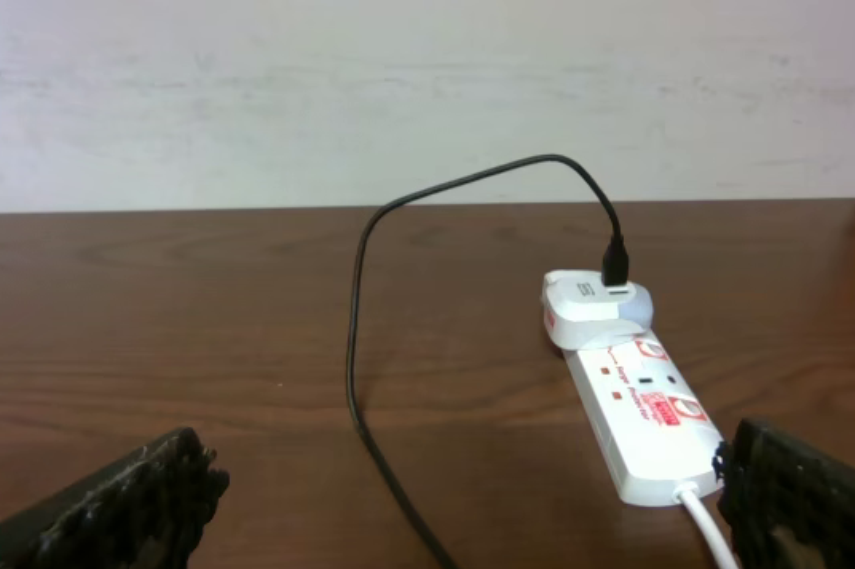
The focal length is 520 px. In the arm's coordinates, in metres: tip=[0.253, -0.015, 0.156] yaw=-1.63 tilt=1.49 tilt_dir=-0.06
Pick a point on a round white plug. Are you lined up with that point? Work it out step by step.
Round white plug: at (597, 303)
Going straight down, the gripper lands: below the image
Gap right in the image: about 0.090 m
Gap up in the image: about 0.224 m
Image right, in the arm's axes = (cos(yaw), sin(yaw)) = (cos(-1.63), sin(-1.63)) = (-0.059, -0.998)
Image up, in the arm's axes = (-sin(yaw), cos(yaw)) = (0.998, -0.059)
Move = gap right * image right + gap up * image up = 0.090 * (-0.059, -0.998) + 0.224 * (0.998, -0.059) = (0.218, -0.103) m
New position = tip + move = (0.253, -0.015) + (0.218, -0.103) = (0.471, -0.118) m
Distance to move = sqrt(0.218^2 + (-0.103)^2) = 0.241 m
Lined up (within 0.02 m)? 0.241 >= 0.02, so no
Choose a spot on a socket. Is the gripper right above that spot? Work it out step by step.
Socket: at (637, 405)
Going straight down, the gripper lands: below the image
Gap right in the image: about 0.102 m
Gap up in the image: about 0.159 m
Image right, in the arm's axes = (cos(yaw), sin(yaw)) = (cos(-1.63), sin(-1.63)) = (-0.059, -0.998)
Image up, in the arm's axes = (-sin(yaw), cos(yaw)) = (0.998, -0.059)
Move = gap right * image right + gap up * image up = 0.102 * (-0.059, -0.998) + 0.159 * (0.998, -0.059) = (0.153, -0.111) m
New position = tip + move = (0.253, -0.015) + (0.153, -0.111) = (0.406, -0.126) m
Distance to move = sqrt(0.153^2 + (-0.111)^2) = 0.189 m
Lined up (within 0.02 m)? 0.189 >= 0.02, so no
